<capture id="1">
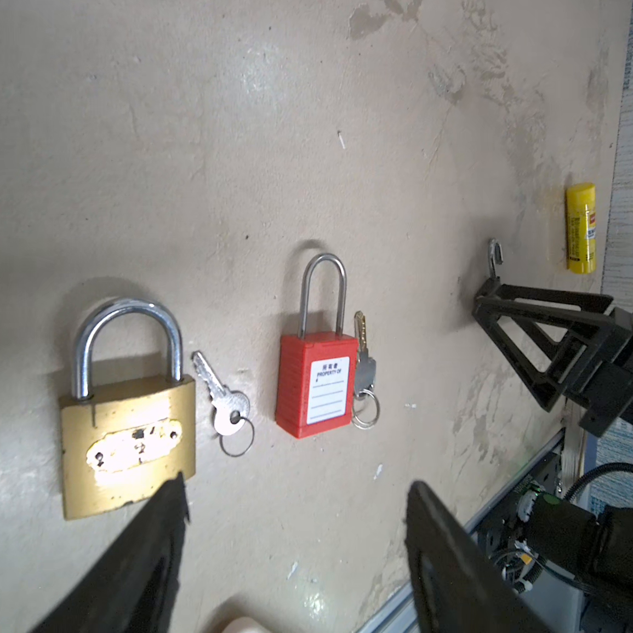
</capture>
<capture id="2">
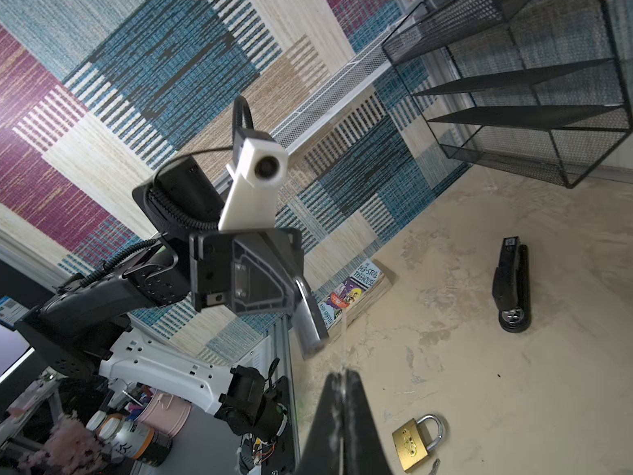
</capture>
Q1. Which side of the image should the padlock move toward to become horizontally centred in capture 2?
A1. left

